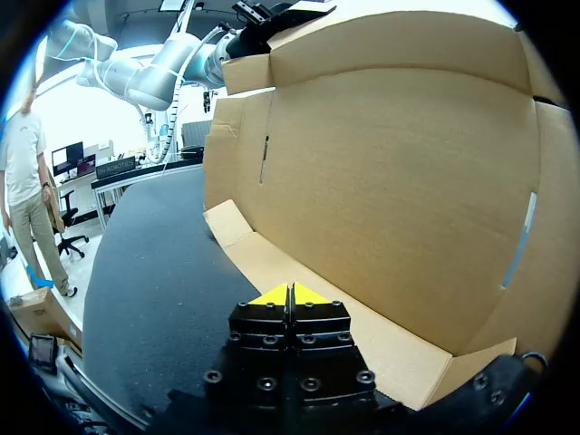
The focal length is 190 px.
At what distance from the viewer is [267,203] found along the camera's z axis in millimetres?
178

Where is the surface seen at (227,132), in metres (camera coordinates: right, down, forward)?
(-0.077, -0.101, 0.200)

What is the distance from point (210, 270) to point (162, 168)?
118.8cm

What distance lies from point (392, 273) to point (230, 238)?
0.147 meters

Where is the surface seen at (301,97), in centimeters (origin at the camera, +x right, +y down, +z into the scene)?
(0.7, -9.7, 13.1)

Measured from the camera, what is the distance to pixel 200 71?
0.262m

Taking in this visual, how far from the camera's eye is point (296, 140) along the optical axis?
0.142 meters

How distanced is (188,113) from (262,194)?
121.38 inches

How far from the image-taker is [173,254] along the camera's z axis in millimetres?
149

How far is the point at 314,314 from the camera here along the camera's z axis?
77 mm

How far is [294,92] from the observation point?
0.444 ft

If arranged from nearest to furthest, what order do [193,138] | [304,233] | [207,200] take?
[304,233], [207,200], [193,138]

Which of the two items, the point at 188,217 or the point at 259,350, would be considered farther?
the point at 188,217

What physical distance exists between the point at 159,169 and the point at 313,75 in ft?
3.998

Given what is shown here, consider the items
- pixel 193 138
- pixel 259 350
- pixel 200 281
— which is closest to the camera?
pixel 259 350

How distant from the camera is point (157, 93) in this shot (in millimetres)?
228

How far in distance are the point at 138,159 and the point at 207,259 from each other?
61.28 inches

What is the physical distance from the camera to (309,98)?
4.97 inches

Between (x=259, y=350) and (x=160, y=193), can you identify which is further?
(x=160, y=193)

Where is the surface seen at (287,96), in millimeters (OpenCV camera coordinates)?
(-4, -106, 142)

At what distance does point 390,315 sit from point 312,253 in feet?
0.243

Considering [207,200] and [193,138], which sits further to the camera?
[193,138]

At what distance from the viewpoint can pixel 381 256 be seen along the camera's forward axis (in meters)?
0.103
